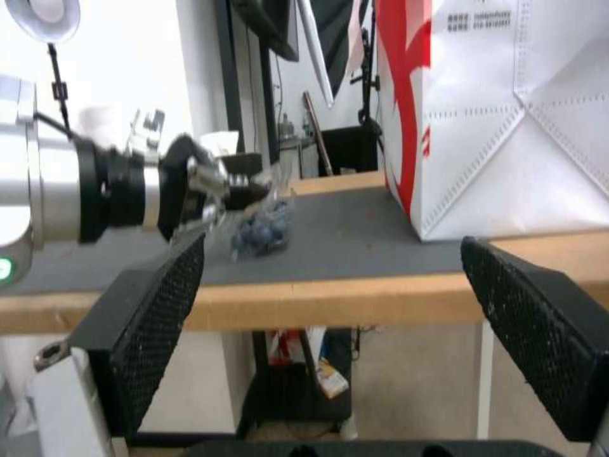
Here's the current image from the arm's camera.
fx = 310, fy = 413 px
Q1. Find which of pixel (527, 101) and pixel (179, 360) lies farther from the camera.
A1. Pixel (179, 360)

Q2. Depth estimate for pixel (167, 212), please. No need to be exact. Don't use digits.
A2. Thirty-one centimetres

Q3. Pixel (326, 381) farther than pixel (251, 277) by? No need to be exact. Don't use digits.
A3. Ninety-five centimetres

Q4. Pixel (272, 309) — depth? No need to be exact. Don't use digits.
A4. Twenty-seven centimetres

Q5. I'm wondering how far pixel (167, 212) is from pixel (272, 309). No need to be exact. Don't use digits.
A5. Fourteen centimetres

